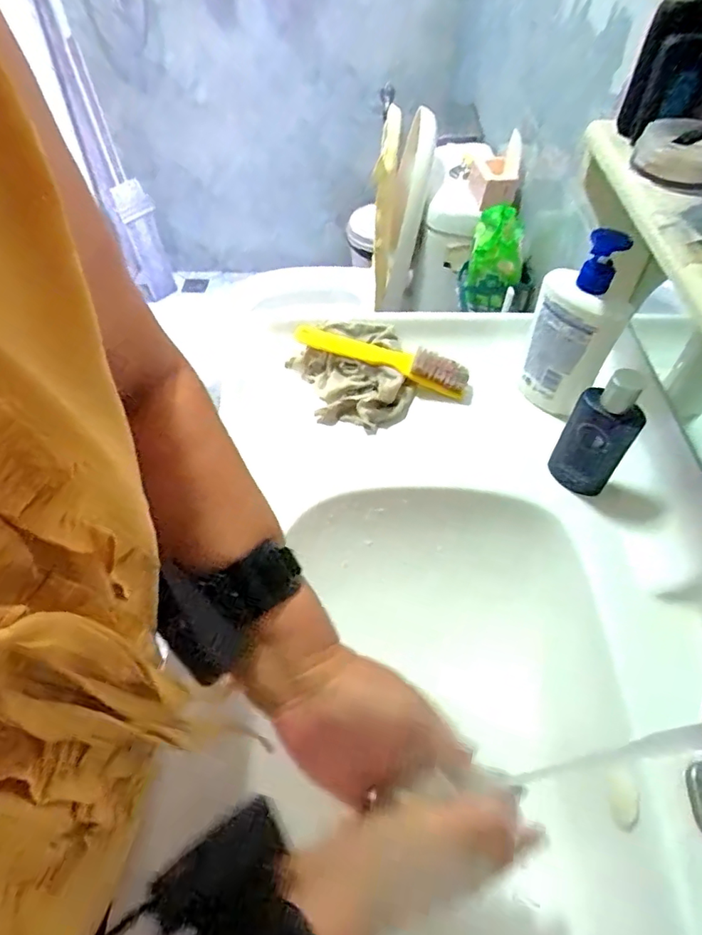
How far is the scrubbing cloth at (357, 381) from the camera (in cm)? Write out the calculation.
Opposite edges: (286, 362), (416, 393)
Real size across the line of sight ≈ 15.4 cm
Size in the image = √((416 − 286)² + (393 − 362)²) = 134 px
Focal length ≈ 540 px
Distance = focal length × real size / size in the image = 540 × 15.4 / 134 = 62.1 cm
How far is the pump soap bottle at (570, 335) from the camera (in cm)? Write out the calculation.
Opposite edges: (624, 233), (527, 400)
Real size across the line of sight ≈ 19.6 cm
Size in the image = √((624 − 527)² + (400 − 233)²) = 193 px
Distance = focal length × real size / size in the image = 540 × 19.6 / 193 = 54.8 cm
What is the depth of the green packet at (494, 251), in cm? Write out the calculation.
Opposite edges: (492, 206), (491, 313)
Real size across the line of sight ≈ 18.7 cm
Size in the image = √((492 − 491)² + (313 − 206)²) = 107 px
Distance = focal length × real size / size in the image = 540 × 18.7 / 107 = 94.4 cm
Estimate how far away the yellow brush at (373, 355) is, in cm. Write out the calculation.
Opposite edges: (299, 325), (467, 385)
Real size across the line of sight ≈ 20.7 cm
Size in the image = √((467 − 299)² + (385 − 325)²) = 178 px
Distance = focal length × real size / size in the image = 540 × 20.7 / 178 = 62.8 cm
